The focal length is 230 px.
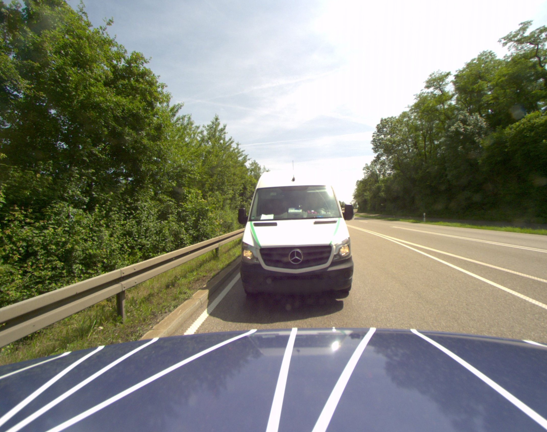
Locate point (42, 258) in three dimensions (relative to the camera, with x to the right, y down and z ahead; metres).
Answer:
(-4.60, 0.84, 5.17)

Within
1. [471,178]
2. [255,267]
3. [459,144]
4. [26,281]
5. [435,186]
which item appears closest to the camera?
[255,267]

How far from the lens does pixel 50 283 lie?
4873 millimetres

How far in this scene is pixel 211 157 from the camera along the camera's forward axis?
1229cm

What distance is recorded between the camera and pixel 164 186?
32.3 feet

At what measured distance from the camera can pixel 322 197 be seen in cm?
482

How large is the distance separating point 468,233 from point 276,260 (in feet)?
45.8

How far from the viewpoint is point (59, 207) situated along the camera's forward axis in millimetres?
5563

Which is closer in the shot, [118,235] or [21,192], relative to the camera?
[21,192]

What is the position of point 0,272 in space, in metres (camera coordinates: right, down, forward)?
(-4.43, 0.92, 4.28)

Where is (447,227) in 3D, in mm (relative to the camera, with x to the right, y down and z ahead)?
(13474, 865, 16552)

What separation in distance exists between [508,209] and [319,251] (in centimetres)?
2865

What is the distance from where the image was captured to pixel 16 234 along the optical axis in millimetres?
5109

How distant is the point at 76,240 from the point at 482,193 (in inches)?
1313

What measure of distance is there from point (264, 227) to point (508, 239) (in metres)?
12.3

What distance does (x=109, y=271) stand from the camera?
6.22 meters

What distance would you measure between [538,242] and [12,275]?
16.0 meters

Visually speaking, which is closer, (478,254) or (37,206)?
(37,206)

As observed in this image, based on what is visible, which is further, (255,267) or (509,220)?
(509,220)

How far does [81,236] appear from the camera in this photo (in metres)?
5.60

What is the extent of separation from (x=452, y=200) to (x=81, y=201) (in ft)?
121

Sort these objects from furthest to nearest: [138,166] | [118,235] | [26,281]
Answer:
[138,166] > [118,235] > [26,281]

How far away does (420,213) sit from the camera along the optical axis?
3608 centimetres
